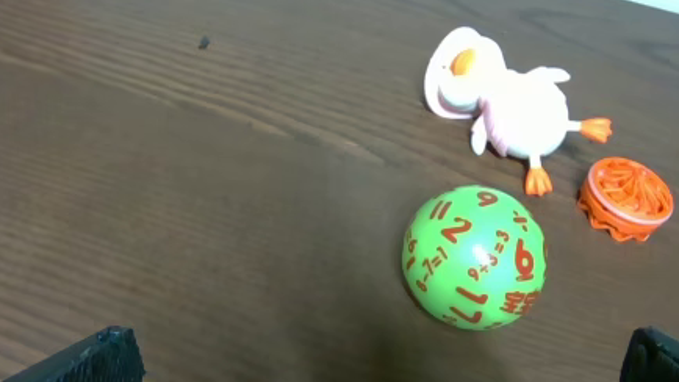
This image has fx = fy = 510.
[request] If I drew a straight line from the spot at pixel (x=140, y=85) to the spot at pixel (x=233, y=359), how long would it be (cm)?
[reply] Roughly 20.4cm in a straight line.
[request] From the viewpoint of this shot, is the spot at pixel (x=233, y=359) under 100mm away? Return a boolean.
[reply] False
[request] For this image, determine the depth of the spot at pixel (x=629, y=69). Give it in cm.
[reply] The camera is 43.4cm from the spot at pixel (x=629, y=69).
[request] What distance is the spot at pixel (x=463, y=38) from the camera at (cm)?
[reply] Maybe 33.3cm.
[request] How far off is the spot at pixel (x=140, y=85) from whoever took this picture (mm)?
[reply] It's about 344mm away.
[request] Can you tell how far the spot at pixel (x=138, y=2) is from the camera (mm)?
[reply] About 412mm.
